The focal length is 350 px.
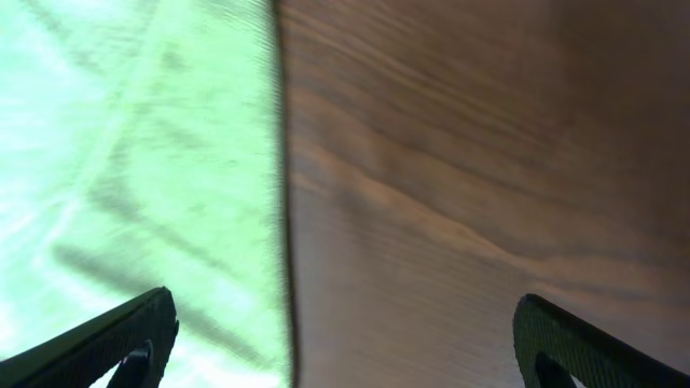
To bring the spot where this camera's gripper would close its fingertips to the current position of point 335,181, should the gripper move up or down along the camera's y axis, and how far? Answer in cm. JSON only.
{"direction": "up", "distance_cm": 4.1}

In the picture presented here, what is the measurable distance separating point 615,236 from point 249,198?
0.752ft

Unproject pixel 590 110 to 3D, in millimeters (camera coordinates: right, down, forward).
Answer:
(149, -49, 207)

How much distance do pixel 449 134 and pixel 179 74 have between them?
0.520 ft

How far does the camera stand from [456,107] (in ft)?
0.674

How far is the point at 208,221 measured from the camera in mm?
208

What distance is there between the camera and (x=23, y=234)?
0.205 m

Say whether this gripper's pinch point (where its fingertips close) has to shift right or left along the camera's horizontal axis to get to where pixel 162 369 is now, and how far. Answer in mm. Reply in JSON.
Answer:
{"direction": "left", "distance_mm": 47}

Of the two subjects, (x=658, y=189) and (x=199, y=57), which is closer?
(x=199, y=57)

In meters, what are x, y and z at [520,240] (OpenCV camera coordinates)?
(0.112, 0.030, 0.218)

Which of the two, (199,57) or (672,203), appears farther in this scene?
(672,203)

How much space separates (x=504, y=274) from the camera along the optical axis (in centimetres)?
22.1

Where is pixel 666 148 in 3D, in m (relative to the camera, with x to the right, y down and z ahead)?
(0.199, -0.027, 0.212)

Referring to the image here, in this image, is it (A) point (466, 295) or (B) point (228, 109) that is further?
(A) point (466, 295)

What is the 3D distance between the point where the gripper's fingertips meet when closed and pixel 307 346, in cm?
14.8

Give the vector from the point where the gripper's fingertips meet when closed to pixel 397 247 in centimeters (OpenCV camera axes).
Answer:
(3.5, -0.1, 12.2)

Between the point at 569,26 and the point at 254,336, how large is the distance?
265 mm

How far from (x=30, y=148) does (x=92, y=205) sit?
1.80 inches

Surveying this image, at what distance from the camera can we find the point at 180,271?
8.37 inches

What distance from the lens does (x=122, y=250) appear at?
0.209 meters

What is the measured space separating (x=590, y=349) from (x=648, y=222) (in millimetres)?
212

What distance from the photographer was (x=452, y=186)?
212 millimetres

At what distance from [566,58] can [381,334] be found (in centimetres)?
20.2

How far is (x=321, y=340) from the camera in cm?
22.5

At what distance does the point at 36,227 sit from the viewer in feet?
0.673
